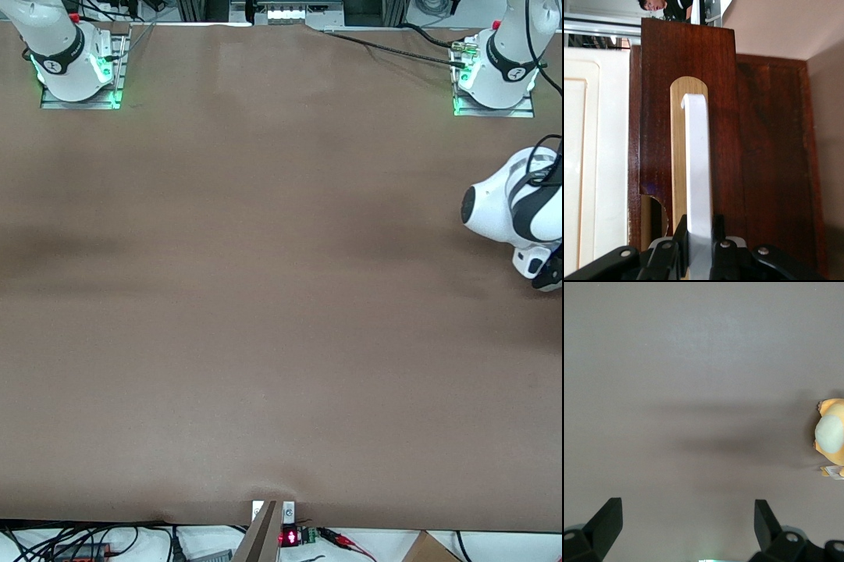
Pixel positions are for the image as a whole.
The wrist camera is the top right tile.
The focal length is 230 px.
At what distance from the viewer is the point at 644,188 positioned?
0.17 m

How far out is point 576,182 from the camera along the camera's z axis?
21.4 cm

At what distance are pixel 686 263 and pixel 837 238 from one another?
0.18 m

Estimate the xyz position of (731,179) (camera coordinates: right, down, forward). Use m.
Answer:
(0.022, 0.030, 0.174)

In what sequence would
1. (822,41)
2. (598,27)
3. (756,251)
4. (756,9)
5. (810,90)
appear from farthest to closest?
(598,27), (756,9), (810,90), (822,41), (756,251)

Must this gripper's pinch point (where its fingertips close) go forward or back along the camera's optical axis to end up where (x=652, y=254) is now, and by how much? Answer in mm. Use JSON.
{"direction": "back", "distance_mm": 55}

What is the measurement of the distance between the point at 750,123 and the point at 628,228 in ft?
0.53

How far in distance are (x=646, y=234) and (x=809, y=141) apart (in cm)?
20.0

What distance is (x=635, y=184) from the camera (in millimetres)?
220

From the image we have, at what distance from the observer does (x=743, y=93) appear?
0.25m

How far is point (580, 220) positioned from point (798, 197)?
22.0cm

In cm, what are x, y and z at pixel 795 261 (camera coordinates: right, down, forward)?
(4.1, 5.5, 9.8)

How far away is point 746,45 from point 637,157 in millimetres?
366

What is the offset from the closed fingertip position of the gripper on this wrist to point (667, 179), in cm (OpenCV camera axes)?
(-2.3, -2.5, 0.4)

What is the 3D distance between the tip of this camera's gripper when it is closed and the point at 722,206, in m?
0.02

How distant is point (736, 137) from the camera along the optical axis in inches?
7.08

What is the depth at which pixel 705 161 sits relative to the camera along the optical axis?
0.467 ft

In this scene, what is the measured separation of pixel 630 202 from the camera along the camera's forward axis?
0.715 feet

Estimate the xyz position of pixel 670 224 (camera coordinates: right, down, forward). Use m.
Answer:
(-0.023, 0.060, 0.161)

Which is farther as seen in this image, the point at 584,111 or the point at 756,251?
the point at 584,111

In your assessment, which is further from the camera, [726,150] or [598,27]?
[598,27]

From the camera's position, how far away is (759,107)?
9.84 inches

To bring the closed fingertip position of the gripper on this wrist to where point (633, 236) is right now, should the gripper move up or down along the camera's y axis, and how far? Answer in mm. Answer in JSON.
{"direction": "down", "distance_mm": 36}

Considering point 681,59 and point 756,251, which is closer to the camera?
point 756,251

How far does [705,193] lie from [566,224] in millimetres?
149

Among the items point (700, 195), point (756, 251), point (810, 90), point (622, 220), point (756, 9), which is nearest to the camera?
point (756, 251)

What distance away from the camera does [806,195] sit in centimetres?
24.5
